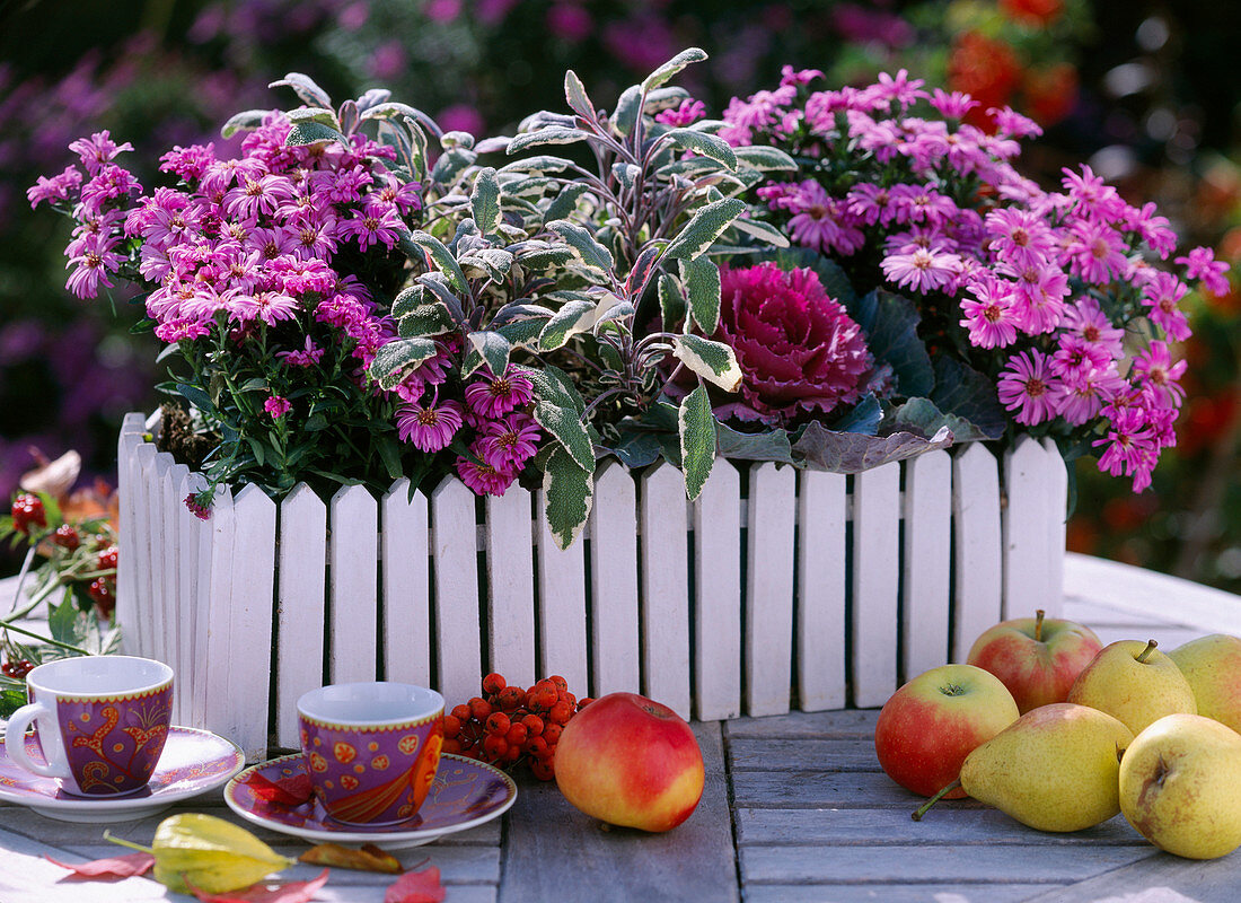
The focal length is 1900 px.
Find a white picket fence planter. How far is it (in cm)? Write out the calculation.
Location: (586, 601)
Endpoints: (116, 601), (1063, 555)
Apparent size = sqrt((1063 - 116)^2 + (601 - 555)^2) = 948 px
Actual size: about 49.9 cm
Distance from the camera = focal length * actual size / apparent size = 1900 * 49.9 / 948 = 100.0 cm
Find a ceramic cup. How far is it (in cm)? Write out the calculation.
Location: (371, 747)
Endpoints: (370, 824), (372, 683)
Apparent size = sqrt((372 - 370)^2 + (824 - 683)^2) = 141 px
Actual size: about 6.2 cm
Distance from the camera = focal length * actual size / apparent size = 1900 * 6.2 / 141 = 83.5 cm
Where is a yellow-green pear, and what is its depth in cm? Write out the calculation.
Location: (1050, 769)
Endpoints: (914, 814), (1132, 739)
Apparent size = sqrt((1132 - 914)^2 + (814 - 739)^2) = 231 px
Actual size: about 10.6 cm
Distance from the camera = focal length * actual size / apparent size = 1900 * 10.6 / 231 = 87.2 cm
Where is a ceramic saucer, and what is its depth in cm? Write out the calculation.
Location: (431, 823)
Endpoints: (230, 807), (516, 798)
Apparent size = sqrt((516 - 230)^2 + (807 - 798)^2) = 286 px
Actual size: about 12.8 cm
Distance from the camera = focal length * actual size / apparent size = 1900 * 12.8 / 286 = 85.0 cm
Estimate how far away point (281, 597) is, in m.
0.938
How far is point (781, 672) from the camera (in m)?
1.032
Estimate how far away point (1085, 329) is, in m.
1.037
